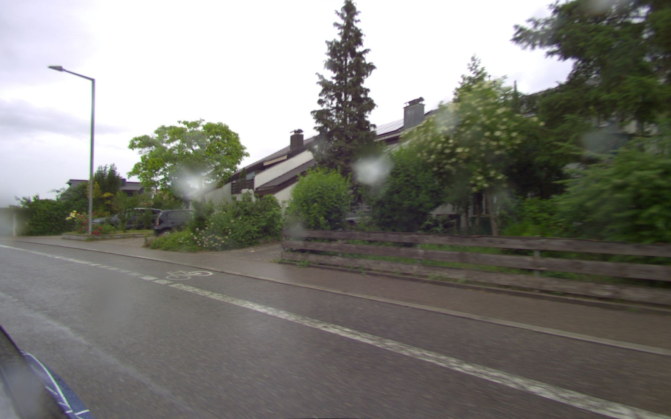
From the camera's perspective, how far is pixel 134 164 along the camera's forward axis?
20.5 metres

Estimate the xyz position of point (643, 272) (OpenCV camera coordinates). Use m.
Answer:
(4.15, 0.82, 4.61)

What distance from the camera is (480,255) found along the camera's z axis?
234 inches

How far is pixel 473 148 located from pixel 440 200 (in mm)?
1379

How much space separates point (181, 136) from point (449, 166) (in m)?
17.7

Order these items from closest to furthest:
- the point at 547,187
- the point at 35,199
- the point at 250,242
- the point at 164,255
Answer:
1. the point at 547,187
2. the point at 164,255
3. the point at 250,242
4. the point at 35,199

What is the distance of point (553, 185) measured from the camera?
1038 centimetres

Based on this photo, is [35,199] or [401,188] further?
[35,199]

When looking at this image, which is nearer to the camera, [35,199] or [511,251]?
[511,251]

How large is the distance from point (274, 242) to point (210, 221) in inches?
100

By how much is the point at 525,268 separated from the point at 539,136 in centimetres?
326

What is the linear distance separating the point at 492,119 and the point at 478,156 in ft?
2.83

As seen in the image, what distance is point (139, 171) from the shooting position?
21.4 metres

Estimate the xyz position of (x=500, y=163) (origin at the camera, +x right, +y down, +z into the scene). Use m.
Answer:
(4.05, -1.02, 8.28)

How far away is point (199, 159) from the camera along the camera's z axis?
67.4ft

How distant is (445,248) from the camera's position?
6332 millimetres

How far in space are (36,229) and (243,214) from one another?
19834 mm

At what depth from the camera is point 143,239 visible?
57.6 ft

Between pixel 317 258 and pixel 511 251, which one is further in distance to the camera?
pixel 317 258

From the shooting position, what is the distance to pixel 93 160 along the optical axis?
18.2 meters

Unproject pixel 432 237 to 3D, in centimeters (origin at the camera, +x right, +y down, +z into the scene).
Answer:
(191, 53, 651)

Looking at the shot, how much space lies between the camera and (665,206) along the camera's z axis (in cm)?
459

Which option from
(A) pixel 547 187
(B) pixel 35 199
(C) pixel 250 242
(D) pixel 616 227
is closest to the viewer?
(D) pixel 616 227
